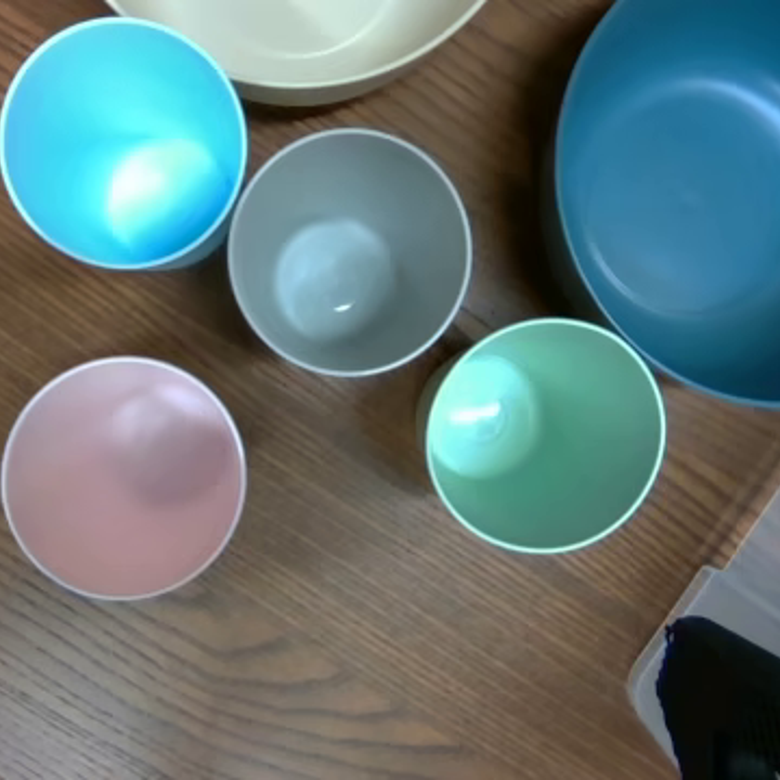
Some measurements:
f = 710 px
Treated as a south-up map, would the pink cup at column 122, row 477 lie to the north of the grey cup at column 347, row 250?
Yes
If this photo were printed on thin paper and held up to a light, would the grey cup at column 347, row 250 look to the right or left of the green cup at column 542, row 436 when seen from the back?
Right
If the green cup at column 542, row 436 is pushed straight away from the pink cup at column 122, row 477, which way does the green cup at column 542, row 436 slide in the image, right or left?
Right
Suppose the pink cup at column 122, row 477 is slid to the left in the camera's view while the gripper stays still. Relative to the gripper, is the pink cup at column 122, row 477 moving away from it or toward it?
Away from it
If the bright blue cup at column 122, row 139 is the target, which direction of camera turn would worsen the aim, right or left?
Right
